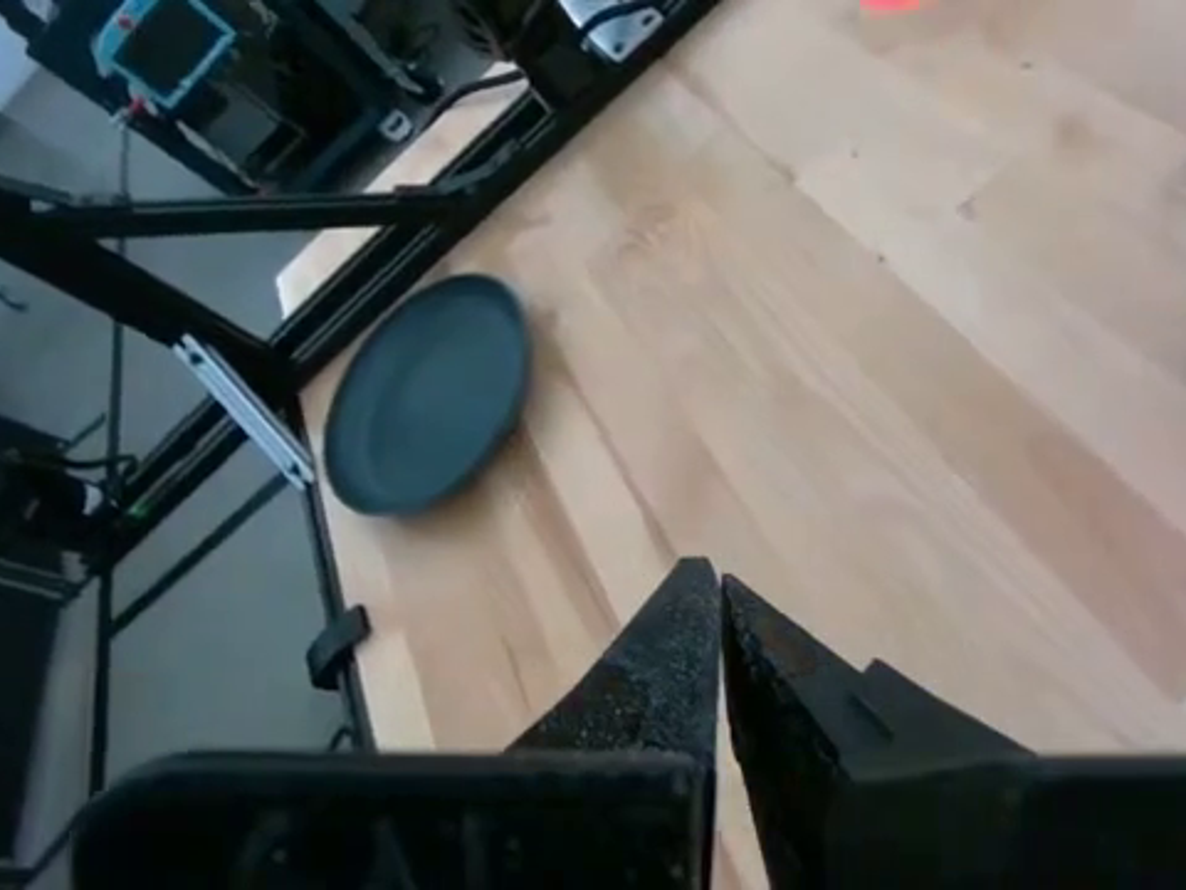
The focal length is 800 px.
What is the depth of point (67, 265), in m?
0.56
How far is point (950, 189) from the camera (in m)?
0.44
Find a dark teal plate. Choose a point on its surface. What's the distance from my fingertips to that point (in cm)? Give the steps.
Where the fingertips would meet: at (705, 587), depth ≈ 10.9 cm
Dark teal plate: at (433, 391), depth ≈ 59.9 cm
Ahead = object depth - fingertip depth = 59.9 - 10.9 = 49.0 cm
Right of the fingertips ≈ -15.6 cm
Down from the fingertips ≈ -6.3 cm
Total distance = sqrt(ahead^2 + right^2 + down^2) = sqrt(49.0^2 + (-15.6)^2 + (-6.3)^2) = 51.8 cm
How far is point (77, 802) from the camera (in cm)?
210.4
